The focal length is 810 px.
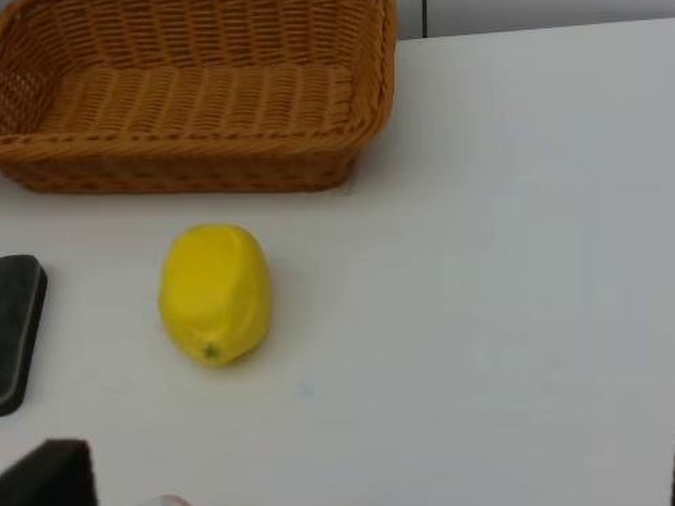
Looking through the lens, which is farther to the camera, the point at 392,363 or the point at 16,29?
the point at 16,29

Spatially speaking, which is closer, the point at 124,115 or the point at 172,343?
the point at 172,343

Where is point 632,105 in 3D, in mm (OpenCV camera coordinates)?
(206, -103, 569)

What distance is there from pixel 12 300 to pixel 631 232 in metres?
0.367

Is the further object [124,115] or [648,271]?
[124,115]

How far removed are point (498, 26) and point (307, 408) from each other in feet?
1.298

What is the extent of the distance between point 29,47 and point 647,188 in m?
0.450

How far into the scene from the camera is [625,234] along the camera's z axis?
1.611ft

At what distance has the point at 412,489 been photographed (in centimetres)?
39.4

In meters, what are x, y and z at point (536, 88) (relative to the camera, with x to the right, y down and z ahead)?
(0.144, -0.119, 0.592)

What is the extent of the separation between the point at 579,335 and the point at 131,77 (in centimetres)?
40.0

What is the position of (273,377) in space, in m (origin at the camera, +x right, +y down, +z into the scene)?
(-0.035, 0.068, 0.445)

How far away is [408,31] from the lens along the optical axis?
0.686m

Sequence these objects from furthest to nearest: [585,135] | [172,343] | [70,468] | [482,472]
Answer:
[585,135]
[172,343]
[482,472]
[70,468]

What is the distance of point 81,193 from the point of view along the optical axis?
55.3 cm

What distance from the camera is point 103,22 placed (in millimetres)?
629

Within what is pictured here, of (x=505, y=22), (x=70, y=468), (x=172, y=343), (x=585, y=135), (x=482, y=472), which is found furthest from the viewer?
(x=505, y=22)

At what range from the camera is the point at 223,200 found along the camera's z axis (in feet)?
1.776

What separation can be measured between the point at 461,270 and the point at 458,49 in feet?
0.737

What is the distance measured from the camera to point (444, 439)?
41.1 centimetres

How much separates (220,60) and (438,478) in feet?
1.269

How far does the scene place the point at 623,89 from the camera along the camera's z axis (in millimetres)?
581

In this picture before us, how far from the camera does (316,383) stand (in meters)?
0.439
